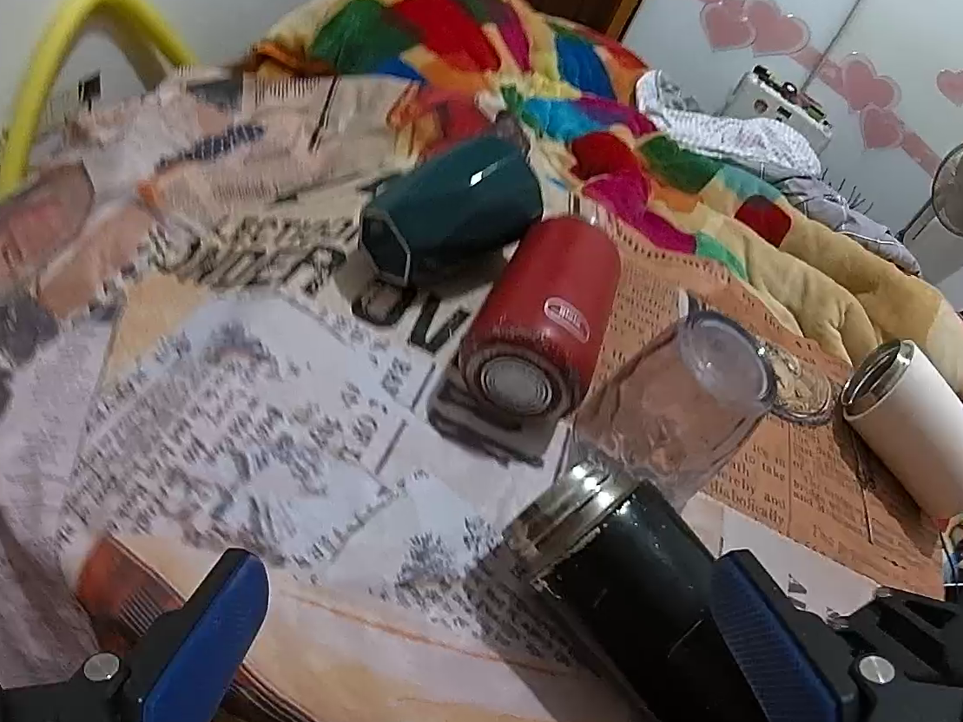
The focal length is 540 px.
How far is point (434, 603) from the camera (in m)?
0.20
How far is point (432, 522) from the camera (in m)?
0.22
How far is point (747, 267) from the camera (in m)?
0.63
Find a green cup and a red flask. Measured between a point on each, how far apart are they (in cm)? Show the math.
Green cup: at (470, 203), depth: about 25.7 cm
Red flask: at (528, 356), depth: about 22.0 cm
Offset in the image plane: about 8.6 cm
Depth offset = 25.7 - 22.0 = 3.7 cm
Total distance = sqrt(offset in the image plane^2 + depth offset^2) = sqrt(8.6^2 + 3.7^2) = 9.4 cm
